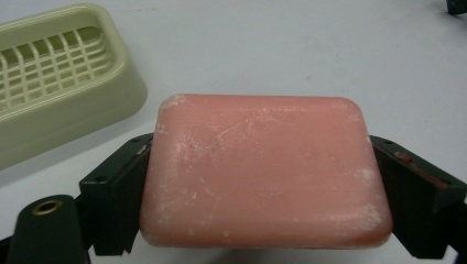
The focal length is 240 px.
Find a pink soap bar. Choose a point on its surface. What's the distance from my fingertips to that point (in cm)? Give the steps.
Where the fingertips would meet: at (253, 148), depth ≈ 11.4 cm
Pink soap bar: at (263, 179), depth ≈ 6.4 cm
Ahead = object depth - fingertip depth = 6.4 - 11.4 = -5.0 cm
Right of the fingertips ≈ -0.2 cm
Down from the fingertips ≈ 0.5 cm
Straight-line distance = √(ahead² + right² + down²) = √((-5.0)² + (-0.2)² + 0.5²) = 5.0 cm
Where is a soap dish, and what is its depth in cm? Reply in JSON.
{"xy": [73, 87], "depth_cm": 13.1}
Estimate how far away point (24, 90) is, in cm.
14.9
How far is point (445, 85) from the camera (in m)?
0.175
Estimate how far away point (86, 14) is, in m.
0.167
